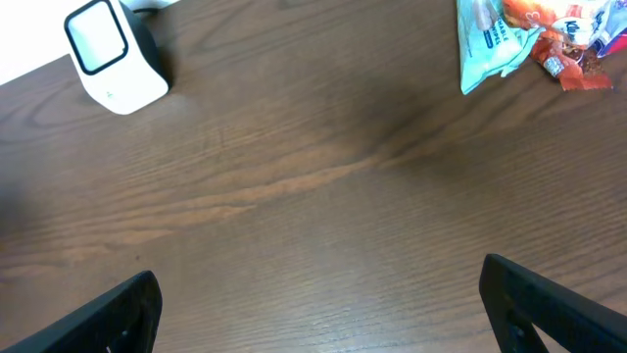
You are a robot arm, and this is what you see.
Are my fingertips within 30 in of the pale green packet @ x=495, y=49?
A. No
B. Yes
B

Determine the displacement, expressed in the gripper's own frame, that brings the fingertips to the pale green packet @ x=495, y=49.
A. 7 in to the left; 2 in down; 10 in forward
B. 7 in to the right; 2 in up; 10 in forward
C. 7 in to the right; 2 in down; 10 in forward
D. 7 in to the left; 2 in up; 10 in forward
B

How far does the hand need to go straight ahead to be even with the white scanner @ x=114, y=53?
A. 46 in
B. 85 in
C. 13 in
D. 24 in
C

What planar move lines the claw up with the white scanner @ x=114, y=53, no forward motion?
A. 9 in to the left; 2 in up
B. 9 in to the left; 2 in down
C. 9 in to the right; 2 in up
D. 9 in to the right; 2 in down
A

